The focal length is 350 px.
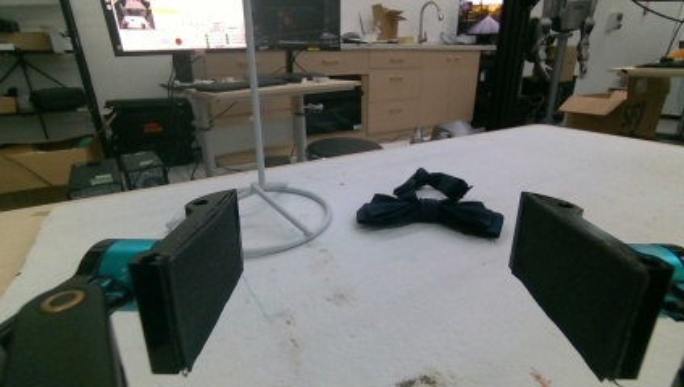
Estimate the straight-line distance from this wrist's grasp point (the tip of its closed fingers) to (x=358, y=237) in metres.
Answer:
0.16

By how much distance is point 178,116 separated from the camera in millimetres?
2473

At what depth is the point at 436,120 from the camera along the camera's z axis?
12.046ft

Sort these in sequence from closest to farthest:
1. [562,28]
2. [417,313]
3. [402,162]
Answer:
[417,313] → [402,162] → [562,28]

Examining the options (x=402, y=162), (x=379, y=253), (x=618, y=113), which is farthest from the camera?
(x=618, y=113)

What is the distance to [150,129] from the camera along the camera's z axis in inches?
96.20

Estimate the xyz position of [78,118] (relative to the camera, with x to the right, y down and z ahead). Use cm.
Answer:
(-185.2, -52.1, 244.2)

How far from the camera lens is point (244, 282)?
0.22m

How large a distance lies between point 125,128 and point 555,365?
276.9 cm

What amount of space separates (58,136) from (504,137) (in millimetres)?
2912

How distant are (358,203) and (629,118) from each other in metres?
2.47

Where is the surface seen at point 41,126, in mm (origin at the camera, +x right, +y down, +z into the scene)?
(-2048, -450, 2367)

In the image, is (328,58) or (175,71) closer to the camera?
(175,71)

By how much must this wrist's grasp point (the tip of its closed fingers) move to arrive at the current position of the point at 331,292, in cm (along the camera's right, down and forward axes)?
(-1.6, 5.3, 9.4)

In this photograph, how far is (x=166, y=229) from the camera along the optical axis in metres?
0.28

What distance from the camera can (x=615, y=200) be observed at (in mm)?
338

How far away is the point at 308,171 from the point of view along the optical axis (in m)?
0.43

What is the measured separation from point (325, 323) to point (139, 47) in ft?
5.29

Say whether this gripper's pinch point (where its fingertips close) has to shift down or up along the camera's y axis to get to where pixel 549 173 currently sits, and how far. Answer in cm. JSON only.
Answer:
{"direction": "up", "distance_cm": 2.9}

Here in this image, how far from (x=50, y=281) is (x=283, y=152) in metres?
2.56

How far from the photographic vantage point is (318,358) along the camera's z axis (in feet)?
0.53

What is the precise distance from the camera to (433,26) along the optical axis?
3.62m

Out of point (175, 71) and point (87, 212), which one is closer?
point (87, 212)

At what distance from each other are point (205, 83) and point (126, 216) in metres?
1.45

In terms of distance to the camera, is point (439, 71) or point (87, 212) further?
point (439, 71)

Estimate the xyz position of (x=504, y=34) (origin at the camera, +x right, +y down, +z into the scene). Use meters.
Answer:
(0.699, -0.675, 1.483)

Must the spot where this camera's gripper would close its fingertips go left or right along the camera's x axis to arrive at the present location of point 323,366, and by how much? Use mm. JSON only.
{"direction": "left", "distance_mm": 18}
